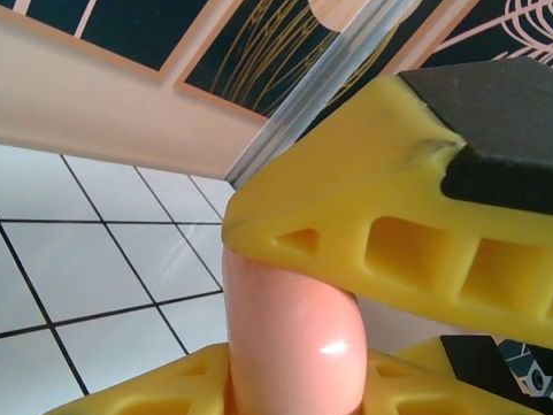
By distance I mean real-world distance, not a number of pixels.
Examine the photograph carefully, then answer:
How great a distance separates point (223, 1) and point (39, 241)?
12.65 inches

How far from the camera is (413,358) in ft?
0.441

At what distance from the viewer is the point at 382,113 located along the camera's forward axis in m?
0.068

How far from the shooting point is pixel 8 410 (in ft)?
0.836

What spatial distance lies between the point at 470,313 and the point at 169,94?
21.54 inches

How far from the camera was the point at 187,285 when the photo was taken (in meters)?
0.453

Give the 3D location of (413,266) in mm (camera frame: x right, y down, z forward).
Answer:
(19, 8, 64)

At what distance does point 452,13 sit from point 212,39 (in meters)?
0.355

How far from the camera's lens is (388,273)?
2.53 inches

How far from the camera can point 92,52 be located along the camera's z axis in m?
0.451

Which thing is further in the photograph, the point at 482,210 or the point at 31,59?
the point at 31,59

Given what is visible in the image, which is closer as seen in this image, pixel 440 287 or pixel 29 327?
pixel 440 287

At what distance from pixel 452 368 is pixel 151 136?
0.530m

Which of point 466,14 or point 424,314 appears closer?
point 424,314

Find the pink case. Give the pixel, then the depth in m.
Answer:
(296,368), 0.065 m

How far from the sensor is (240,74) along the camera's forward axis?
61.5 centimetres

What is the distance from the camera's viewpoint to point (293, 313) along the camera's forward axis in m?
0.067

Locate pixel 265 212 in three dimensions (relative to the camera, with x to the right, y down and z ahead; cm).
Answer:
(-0.2, 0.1, 6.8)
